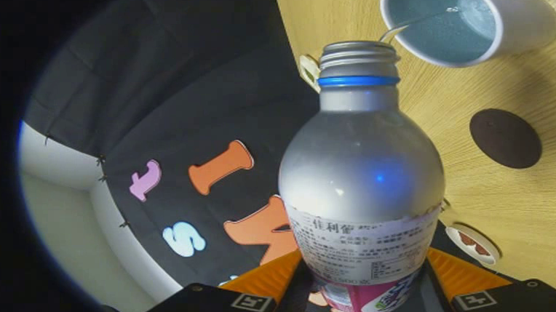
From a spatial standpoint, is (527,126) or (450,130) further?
(450,130)

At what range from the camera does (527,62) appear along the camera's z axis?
0.260 feet

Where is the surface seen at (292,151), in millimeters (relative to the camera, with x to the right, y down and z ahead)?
(5, -2, 87)

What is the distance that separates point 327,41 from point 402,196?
1.236ft

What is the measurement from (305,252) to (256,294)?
32 mm

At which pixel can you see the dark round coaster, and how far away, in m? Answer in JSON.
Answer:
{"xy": [505, 138], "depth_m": 0.143}

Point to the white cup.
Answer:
(468, 17)

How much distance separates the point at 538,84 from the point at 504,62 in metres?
0.033

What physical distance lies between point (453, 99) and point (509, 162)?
0.098 metres

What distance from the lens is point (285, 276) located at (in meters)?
0.102

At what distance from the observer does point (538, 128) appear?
9.9cm

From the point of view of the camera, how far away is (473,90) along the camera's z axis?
151 mm

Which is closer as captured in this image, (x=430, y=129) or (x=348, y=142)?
(x=348, y=142)

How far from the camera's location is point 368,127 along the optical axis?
72 mm

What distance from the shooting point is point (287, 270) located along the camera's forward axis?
4.24 inches

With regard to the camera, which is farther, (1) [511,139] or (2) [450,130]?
(2) [450,130]

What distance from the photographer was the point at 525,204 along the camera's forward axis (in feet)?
0.494

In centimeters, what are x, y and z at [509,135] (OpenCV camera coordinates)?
(20.0, -2.6, 13.6)

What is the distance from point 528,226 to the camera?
0.157 m

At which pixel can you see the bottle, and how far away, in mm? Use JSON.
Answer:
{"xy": [362, 187], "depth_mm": 66}
